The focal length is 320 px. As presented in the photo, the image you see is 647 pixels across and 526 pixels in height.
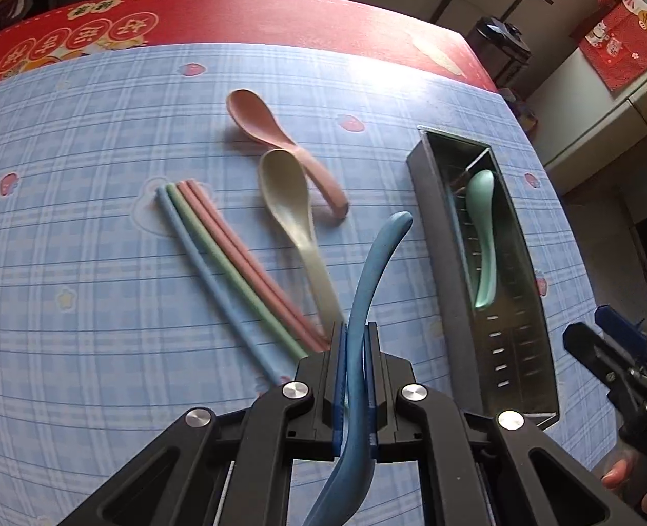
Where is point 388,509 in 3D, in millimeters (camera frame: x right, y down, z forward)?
(42, 182, 177)

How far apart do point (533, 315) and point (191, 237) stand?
28.8cm

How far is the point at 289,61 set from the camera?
1.009 ft

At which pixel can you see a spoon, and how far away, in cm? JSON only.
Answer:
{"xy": [360, 318], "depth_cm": 12.2}

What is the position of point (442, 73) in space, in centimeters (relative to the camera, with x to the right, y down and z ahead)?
(17.7, -28.9, 39.5)

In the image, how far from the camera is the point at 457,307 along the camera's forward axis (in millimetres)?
223

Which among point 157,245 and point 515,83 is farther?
point 515,83

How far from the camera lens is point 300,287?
223mm

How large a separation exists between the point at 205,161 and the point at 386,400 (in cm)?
22.8

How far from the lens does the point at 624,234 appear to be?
6.350ft

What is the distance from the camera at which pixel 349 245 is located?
0.806 ft

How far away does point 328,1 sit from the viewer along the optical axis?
0.399 m

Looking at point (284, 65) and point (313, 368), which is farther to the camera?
point (284, 65)

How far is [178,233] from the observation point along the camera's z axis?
208 millimetres

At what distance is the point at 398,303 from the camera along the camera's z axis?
239 millimetres

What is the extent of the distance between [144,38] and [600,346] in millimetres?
511

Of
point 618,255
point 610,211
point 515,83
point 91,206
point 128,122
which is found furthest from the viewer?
point 610,211

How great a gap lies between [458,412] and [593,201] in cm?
283.9
